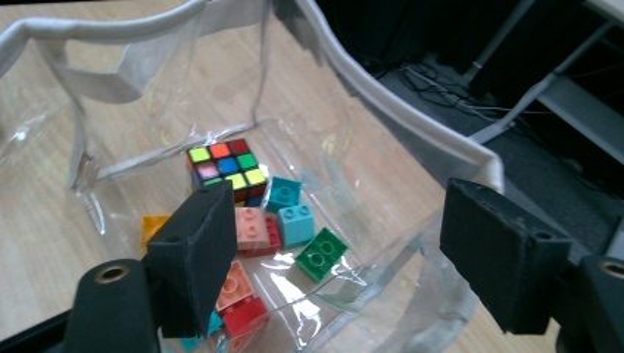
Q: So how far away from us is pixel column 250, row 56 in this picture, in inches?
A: Estimated at 18.7 in.
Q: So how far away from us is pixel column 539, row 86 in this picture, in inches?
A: Estimated at 59.8 in.
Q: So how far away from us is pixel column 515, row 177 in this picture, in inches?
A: Estimated at 61.7 in.
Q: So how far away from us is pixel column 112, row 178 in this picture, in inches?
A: Estimated at 12.1 in.
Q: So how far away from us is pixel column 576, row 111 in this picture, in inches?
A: Estimated at 59.3 in.
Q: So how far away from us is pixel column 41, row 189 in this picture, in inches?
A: Estimated at 11.2 in.
